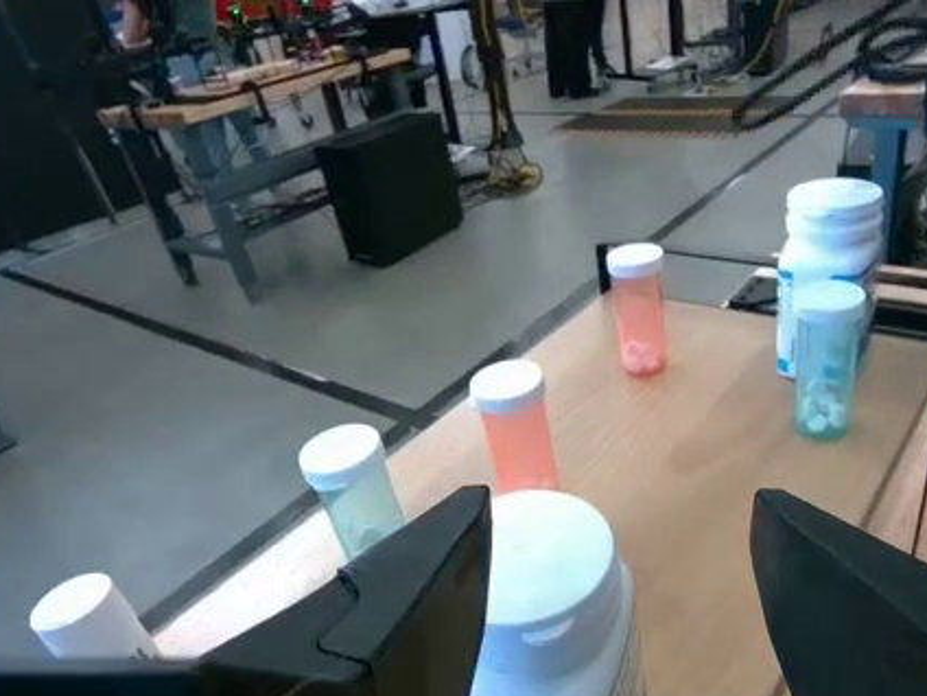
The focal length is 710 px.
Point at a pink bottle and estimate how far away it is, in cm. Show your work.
Pixel: (510, 381)
Opposite edges: (486, 431), (546, 422)
Size in pixels = √((546 - 486)² + (431 - 422)²) = 61 px
Physical size ≈ 2.2 cm
Distance from the camera = focal length × physical size / size in pixels = 710 × 2.2 / 61 = 25.6 cm
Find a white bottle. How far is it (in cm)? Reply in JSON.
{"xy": [836, 244], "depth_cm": 29.3}
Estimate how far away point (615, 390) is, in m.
0.344
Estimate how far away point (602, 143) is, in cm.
445.5
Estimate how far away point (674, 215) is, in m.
3.280
